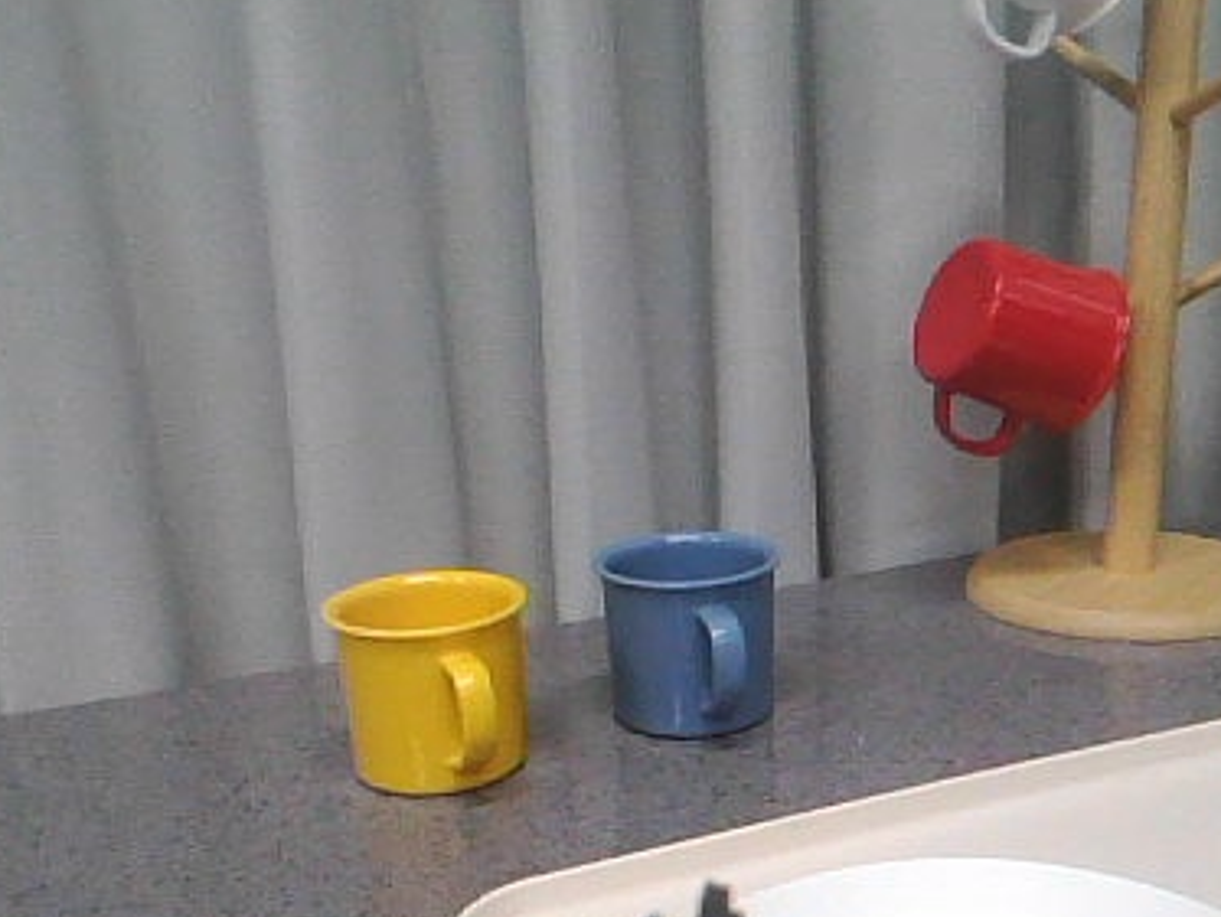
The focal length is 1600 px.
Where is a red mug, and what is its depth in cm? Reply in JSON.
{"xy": [1023, 331], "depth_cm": 68.9}
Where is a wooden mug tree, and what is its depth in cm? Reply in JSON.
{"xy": [1147, 585], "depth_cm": 77.1}
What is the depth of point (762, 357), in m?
0.790
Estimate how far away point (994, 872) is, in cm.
47.8
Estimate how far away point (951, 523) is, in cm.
86.9
